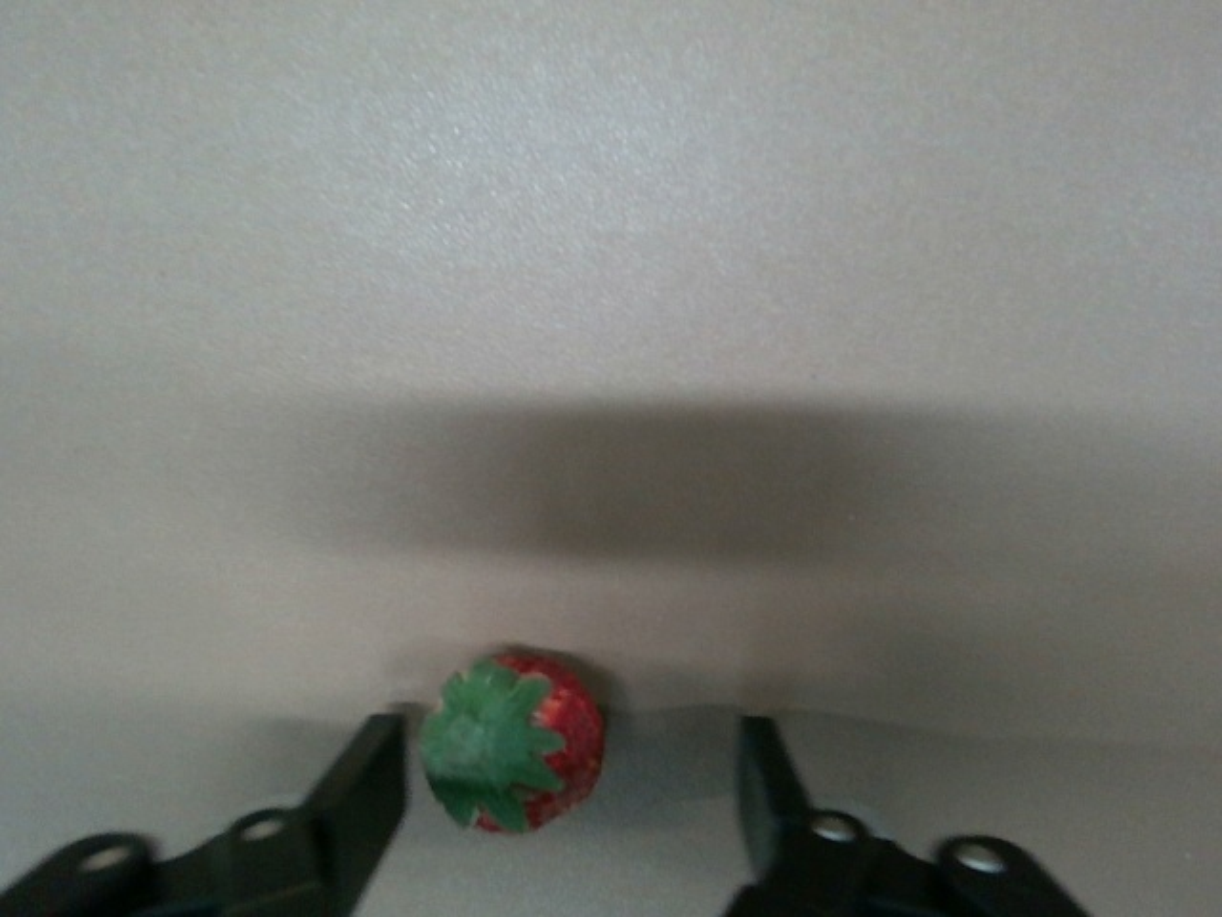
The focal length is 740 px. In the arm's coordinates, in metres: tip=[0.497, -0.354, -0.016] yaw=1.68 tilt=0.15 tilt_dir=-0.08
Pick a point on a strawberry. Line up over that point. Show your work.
Strawberry: pixel (512, 746)
Where the gripper would land: (570, 746)
Offset right in the picture ≈ -0.008 m
Offset up in the picture ≈ 0.020 m
Picture right, in the arm's axes = (cos(yaw), sin(yaw)) = (cos(1.68), sin(1.68)) = (-0.109, 0.994)
Picture up, in the arm's axes = (-sin(yaw), cos(yaw)) = (-0.994, -0.109)
Move = offset right · picture right + offset up · picture up = -0.008 · (-0.109, 0.994) + 0.020 · (-0.994, -0.109) = (-0.019, -0.010) m
Target = tip + move = (0.497, -0.354) + (-0.019, -0.010) = (0.478, -0.364) m
Length of the move = √((-0.019)² + (-0.010)²) = 0.021 m
Already lined up (within 0.02 m)? 0.021 ≥ 0.02, so no
